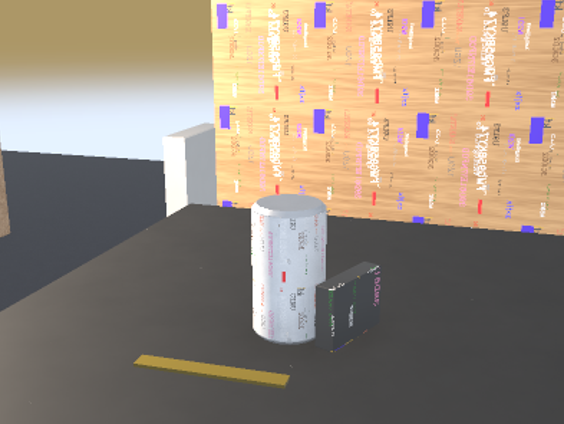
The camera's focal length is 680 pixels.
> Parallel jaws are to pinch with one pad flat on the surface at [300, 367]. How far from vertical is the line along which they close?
0°
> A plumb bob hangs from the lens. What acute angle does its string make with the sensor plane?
16°
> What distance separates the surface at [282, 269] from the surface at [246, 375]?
0.093 m
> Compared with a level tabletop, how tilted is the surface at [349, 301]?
90°
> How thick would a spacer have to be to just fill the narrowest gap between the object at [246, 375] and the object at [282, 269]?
0.052 m
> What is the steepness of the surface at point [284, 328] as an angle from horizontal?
90°
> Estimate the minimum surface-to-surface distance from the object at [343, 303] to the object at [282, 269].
0.005 m
